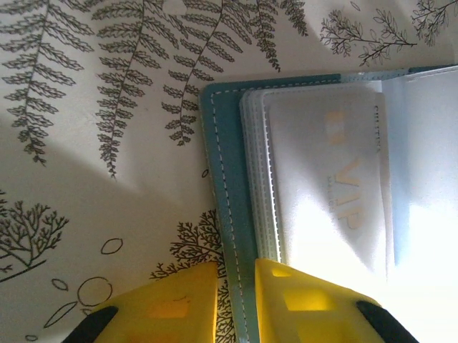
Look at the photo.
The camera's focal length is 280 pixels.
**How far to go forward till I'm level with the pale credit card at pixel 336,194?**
0.017 m.

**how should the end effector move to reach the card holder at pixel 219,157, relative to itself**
0.006 m to the left, then 0.038 m up, then 0.011 m forward.

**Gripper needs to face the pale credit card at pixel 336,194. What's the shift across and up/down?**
0.036 m to the right, then 0.021 m up.

